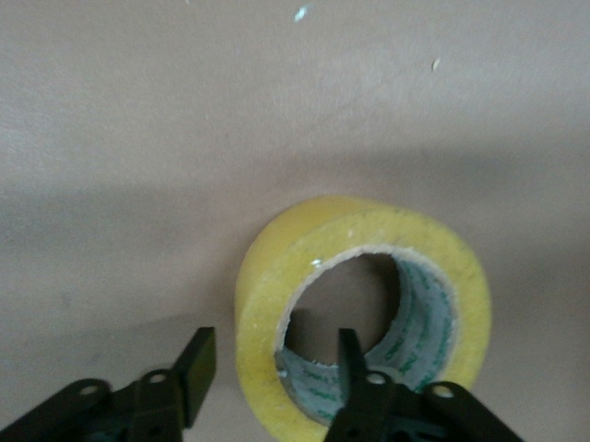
gripper has to go right for the tape? Yes or no?
Answer: Yes.
Along the gripper frame's vertical axis, how far is the tape from where the gripper points?
Answer: Up 1.0 cm.
